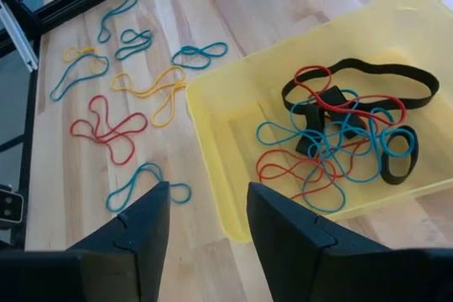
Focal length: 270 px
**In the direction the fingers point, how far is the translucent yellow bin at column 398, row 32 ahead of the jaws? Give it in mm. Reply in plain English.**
I'd say 229mm.

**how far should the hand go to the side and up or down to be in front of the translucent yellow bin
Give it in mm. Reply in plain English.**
You'd go 222mm to the right and 72mm up.

